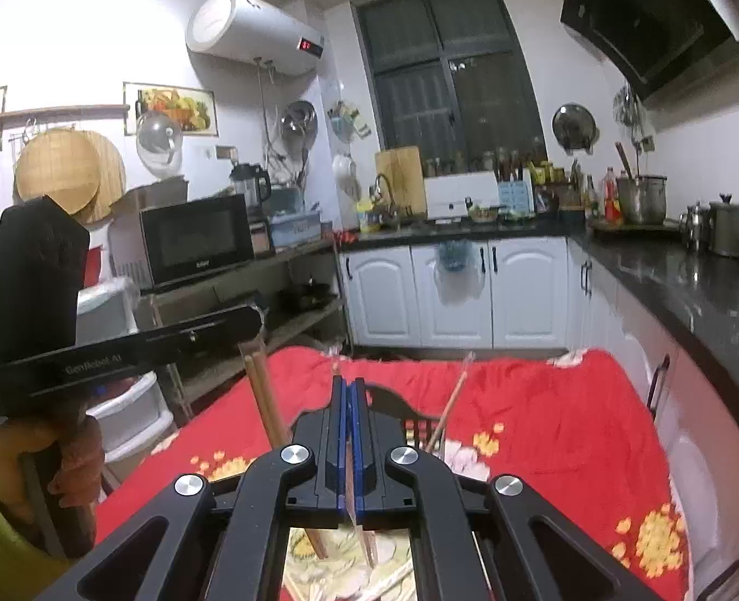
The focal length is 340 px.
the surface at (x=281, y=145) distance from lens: 2.0 metres.
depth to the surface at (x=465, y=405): 0.5 metres.
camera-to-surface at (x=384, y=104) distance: 2.2 metres.
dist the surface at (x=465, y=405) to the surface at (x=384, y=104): 2.4 metres.
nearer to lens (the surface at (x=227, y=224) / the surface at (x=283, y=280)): The surface at (x=227, y=224).
